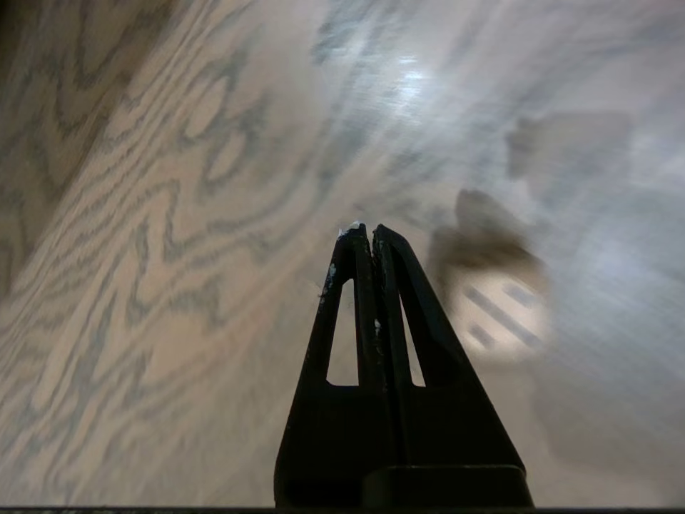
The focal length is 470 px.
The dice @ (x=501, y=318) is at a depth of 306 millimeters.
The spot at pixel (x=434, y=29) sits 267 millimeters from the camera.
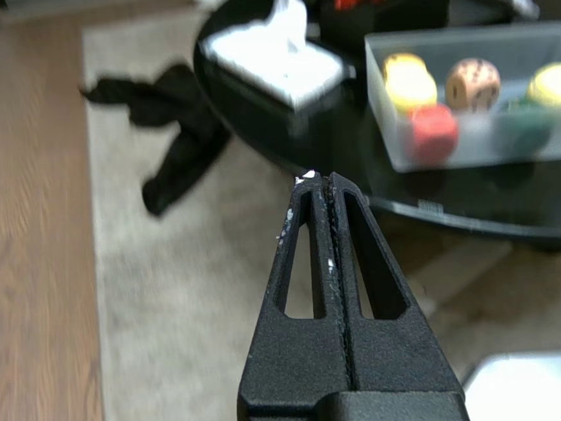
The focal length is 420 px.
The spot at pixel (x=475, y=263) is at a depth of 866 millimeters.
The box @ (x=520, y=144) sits 454 millimeters from the camera.
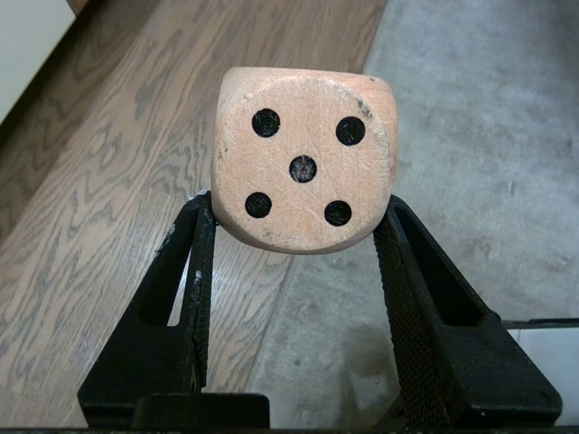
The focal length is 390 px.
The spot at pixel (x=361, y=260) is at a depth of 670 millimeters.
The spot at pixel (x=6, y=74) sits 552 millimeters from the camera.
